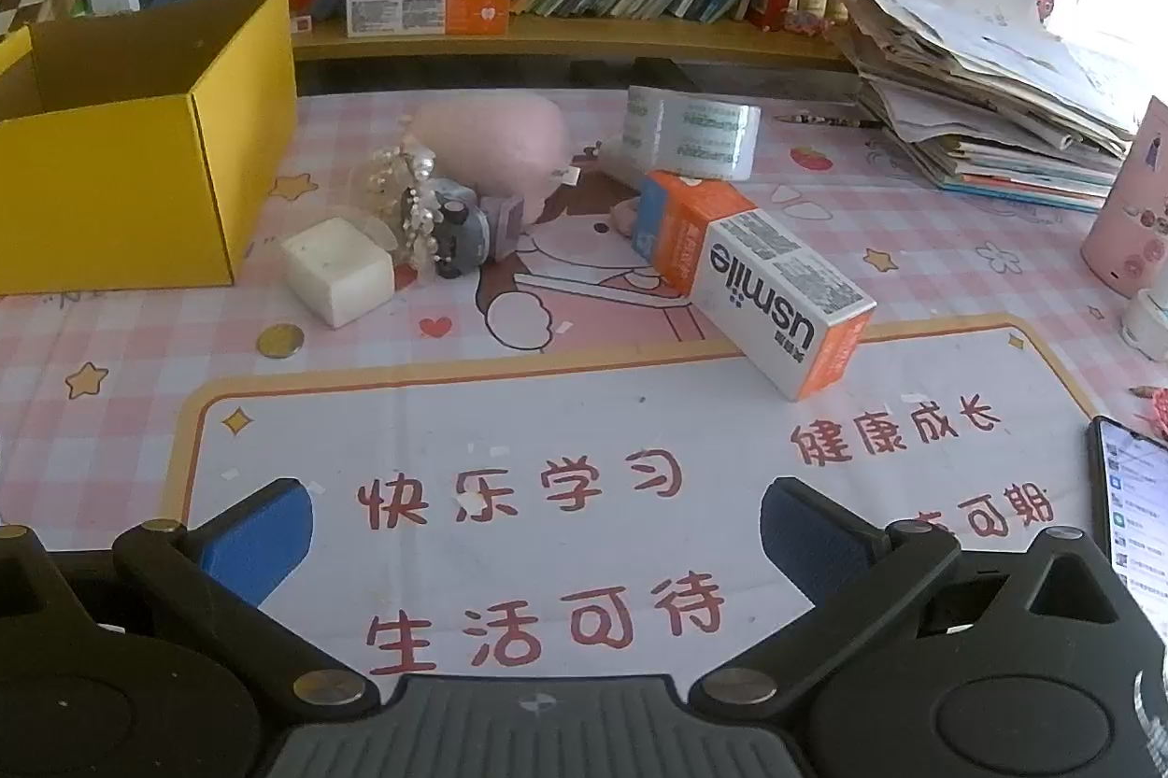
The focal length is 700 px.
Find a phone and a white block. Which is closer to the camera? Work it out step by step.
Phone: pixel (1118, 470), depth ≈ 28.3 cm
White block: pixel (340, 272), depth ≈ 34.3 cm
Compare the depths: 28.3 < 34.3
Closer: phone
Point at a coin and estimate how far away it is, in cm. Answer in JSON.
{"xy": [283, 339], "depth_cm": 34.5}
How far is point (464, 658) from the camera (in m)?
0.230
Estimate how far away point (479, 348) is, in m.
0.349
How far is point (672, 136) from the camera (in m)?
0.380
